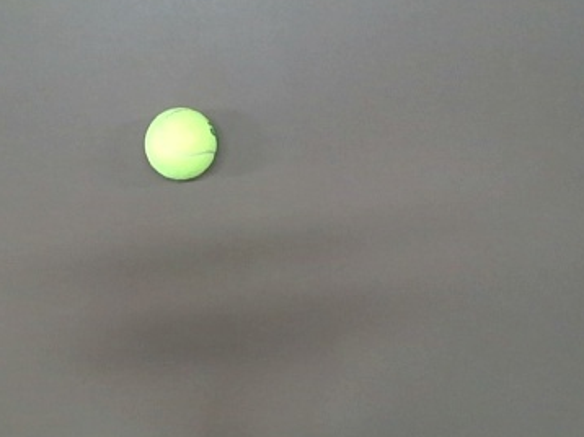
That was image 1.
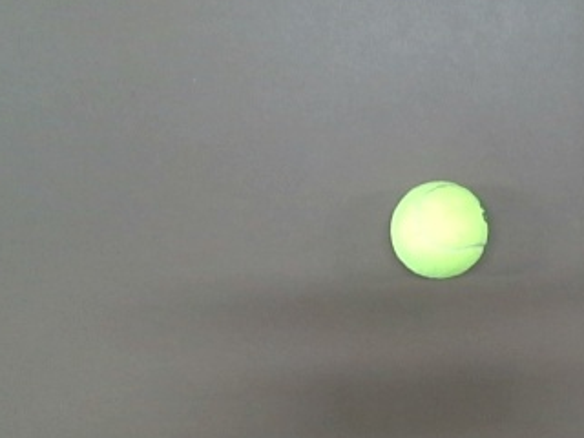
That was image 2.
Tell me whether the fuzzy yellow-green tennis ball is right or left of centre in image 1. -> left
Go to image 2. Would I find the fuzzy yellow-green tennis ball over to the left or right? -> right
